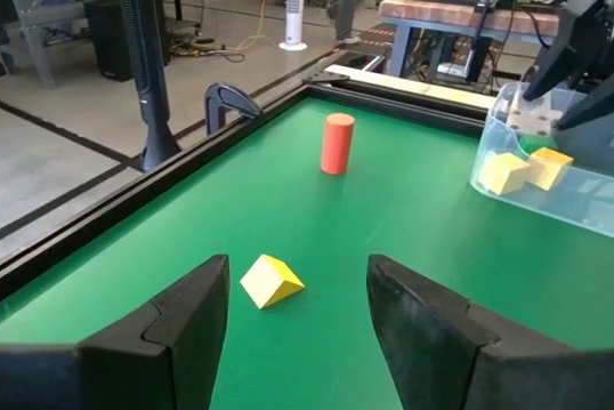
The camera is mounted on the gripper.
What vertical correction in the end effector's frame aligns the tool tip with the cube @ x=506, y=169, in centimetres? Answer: 3.0 cm down.
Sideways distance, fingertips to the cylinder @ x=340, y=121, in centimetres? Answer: 6.3 cm right.
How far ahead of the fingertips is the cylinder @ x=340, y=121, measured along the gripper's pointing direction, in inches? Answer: 11.5 in.
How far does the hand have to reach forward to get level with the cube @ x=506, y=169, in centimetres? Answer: 25.0 cm.
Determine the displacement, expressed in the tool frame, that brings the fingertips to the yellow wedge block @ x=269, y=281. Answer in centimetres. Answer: 1.0 cm left, 8.6 cm down, 13.8 cm forward.
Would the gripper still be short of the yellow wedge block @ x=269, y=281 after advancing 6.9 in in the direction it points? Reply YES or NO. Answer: NO.
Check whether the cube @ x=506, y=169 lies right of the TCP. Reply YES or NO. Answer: YES.
